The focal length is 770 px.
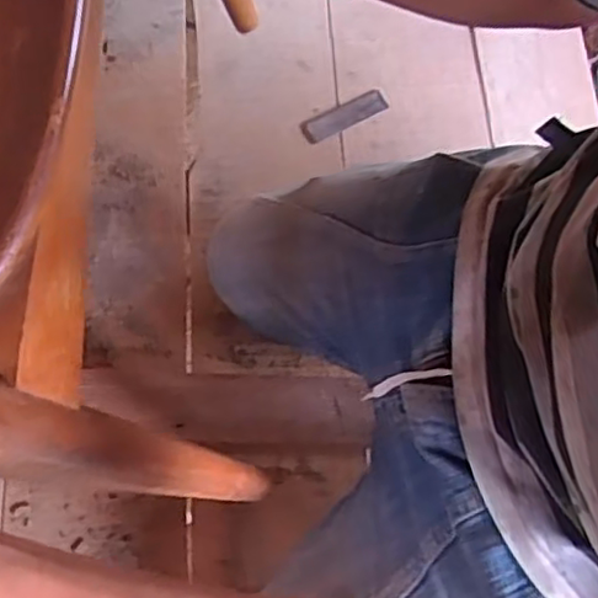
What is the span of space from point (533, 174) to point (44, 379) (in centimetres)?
40.7

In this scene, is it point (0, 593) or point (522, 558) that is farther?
point (522, 558)

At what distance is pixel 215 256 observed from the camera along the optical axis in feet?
2.642

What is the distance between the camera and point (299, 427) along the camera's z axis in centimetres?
82.3

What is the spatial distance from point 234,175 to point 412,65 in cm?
28.1

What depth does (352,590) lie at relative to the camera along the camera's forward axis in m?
0.603

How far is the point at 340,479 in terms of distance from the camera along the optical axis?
85.1 centimetres

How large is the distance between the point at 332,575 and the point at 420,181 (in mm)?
323

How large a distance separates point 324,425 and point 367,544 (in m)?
0.230

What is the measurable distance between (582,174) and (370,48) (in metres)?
0.595

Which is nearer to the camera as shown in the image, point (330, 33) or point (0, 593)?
point (0, 593)

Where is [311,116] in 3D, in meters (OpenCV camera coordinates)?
(0.017, -0.239, 0.994)

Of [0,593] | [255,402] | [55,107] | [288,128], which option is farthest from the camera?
[288,128]

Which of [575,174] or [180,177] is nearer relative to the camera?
[575,174]

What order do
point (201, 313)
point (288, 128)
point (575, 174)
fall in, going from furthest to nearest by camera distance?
1. point (288, 128)
2. point (201, 313)
3. point (575, 174)

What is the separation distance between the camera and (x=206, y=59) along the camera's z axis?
1018mm

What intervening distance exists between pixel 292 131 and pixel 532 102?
0.314m

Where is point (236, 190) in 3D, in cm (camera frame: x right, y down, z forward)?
(-7.9, -13.8, 96.4)

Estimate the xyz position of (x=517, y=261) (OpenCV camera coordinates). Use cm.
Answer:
(14.1, -2.5, 50.5)

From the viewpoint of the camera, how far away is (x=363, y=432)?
83.5 centimetres

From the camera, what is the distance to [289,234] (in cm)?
71.6

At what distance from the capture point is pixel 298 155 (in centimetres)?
98.9

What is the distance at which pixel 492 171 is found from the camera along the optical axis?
0.605 metres
